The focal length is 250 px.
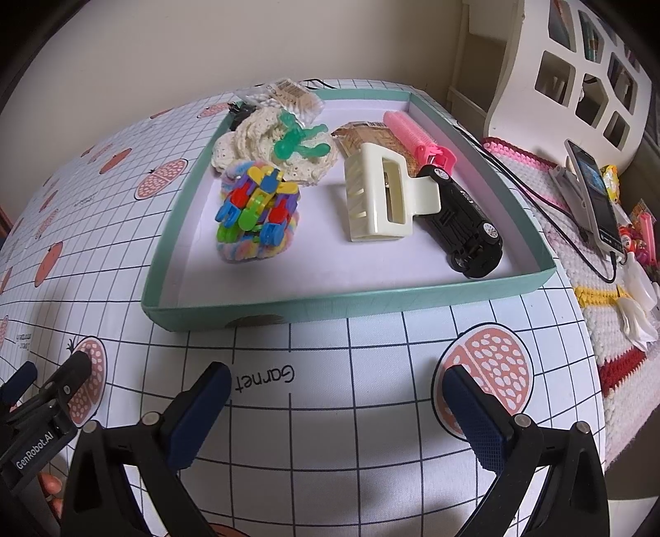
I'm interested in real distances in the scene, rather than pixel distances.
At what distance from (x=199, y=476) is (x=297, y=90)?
334mm

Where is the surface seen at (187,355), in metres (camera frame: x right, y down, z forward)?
(-0.079, 0.034, 0.117)

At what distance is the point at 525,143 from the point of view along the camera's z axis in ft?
0.78

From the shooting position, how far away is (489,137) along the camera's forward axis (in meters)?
0.24

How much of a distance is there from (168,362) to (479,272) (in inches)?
7.18

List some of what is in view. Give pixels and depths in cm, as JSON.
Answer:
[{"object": "pastel scrunchie", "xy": [248, 250], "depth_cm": 12.9}, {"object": "grid-cloth counter", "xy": [330, 413], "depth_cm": 10.6}]

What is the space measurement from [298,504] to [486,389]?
10.7cm

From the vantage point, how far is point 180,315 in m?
0.10

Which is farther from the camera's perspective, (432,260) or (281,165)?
(281,165)

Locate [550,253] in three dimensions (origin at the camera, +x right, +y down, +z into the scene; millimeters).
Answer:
(133, -23, 113)

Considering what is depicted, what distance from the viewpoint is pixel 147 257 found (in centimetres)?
15.2

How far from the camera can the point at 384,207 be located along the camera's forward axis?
12.3cm

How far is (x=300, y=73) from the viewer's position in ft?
1.29

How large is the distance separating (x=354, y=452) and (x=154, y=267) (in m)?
0.13

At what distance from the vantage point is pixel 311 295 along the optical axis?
13.5cm

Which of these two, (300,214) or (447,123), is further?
(447,123)

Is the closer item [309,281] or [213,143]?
[309,281]

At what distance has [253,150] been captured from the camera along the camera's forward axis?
158 mm
